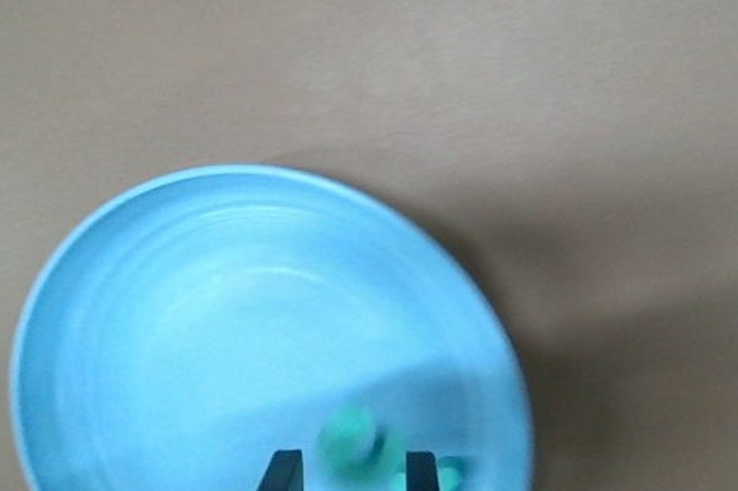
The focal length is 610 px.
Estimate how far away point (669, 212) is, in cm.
20.9
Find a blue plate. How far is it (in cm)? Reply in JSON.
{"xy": [236, 311], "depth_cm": 23.8}
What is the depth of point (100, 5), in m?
0.231
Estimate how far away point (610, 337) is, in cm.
21.9
